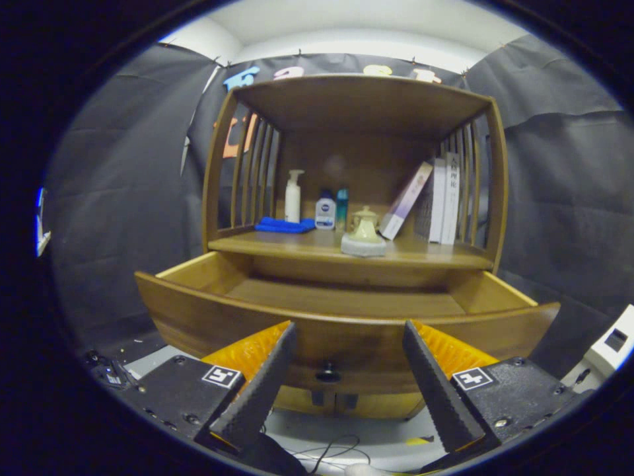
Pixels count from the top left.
At what distance from the camera does the drawer near (349, 324) appear?
About 15.2 centimeters
Which sits further from the lens, the small pale teapot near (364, 225) or the blue cloth near (284, 225)?
The blue cloth
Pixel (313, 344) — depth?
About 16.2 centimeters
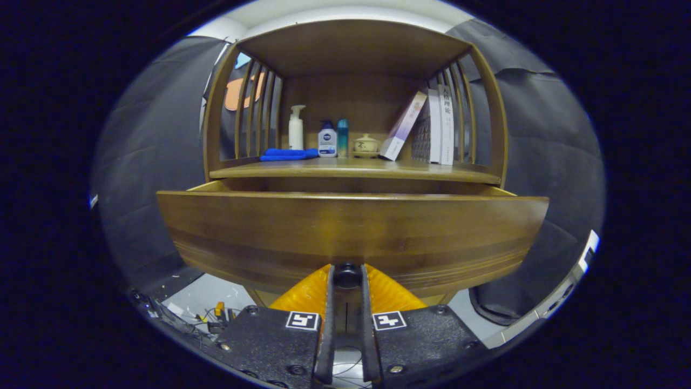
At what distance from the camera does the drawer near (351, 232) appear?
About 13.1 centimeters
Which sits further from the lens, pixel (256, 232) or pixel (316, 142)?
Pixel (316, 142)
Pixel (288, 246) — depth?
About 13.7 centimeters
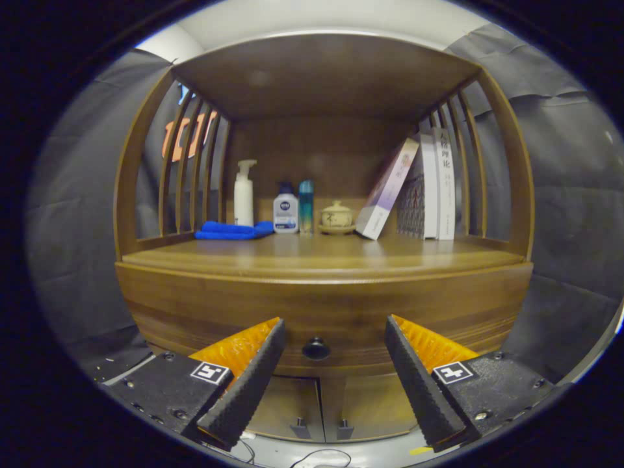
At what distance from the camera does the lidded cup near (337, 216) appear?
About 48.5 centimeters
Which sits further from the lens, the drawer near (326, 311) or pixel (363, 84)?
Pixel (363, 84)
Pixel (192, 321) — depth?
About 16.7 centimeters
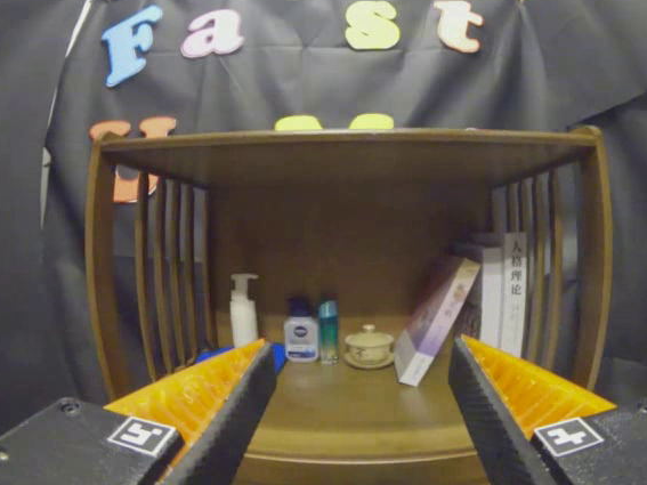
At what distance from the camera does pixel (187, 71) appear?
About 106.1 centimeters
Which sits further from the lens, the cup near (369, 346) or the countertop near (357, 421)?
The cup
Pixel (403, 18) — depth?
About 105.6 centimeters
